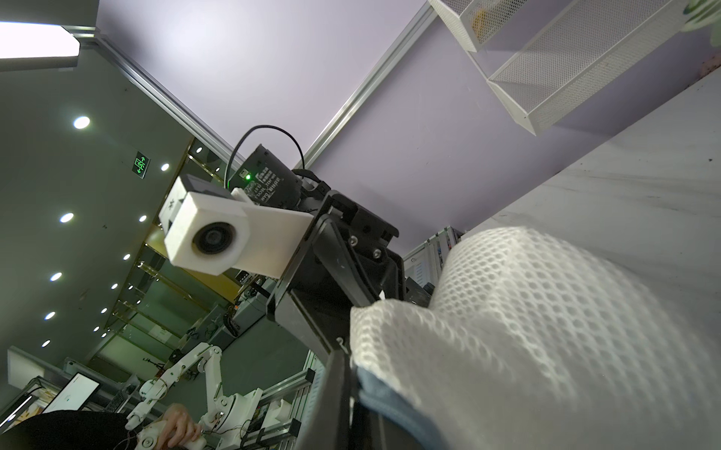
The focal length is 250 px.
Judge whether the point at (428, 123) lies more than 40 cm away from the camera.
yes
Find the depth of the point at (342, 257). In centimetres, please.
about 14.4 cm
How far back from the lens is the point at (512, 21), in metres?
about 0.443 m
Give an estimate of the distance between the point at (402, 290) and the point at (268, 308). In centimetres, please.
about 10.8 cm
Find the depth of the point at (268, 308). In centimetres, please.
about 19.9 cm
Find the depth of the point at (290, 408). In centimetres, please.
about 72.7 cm
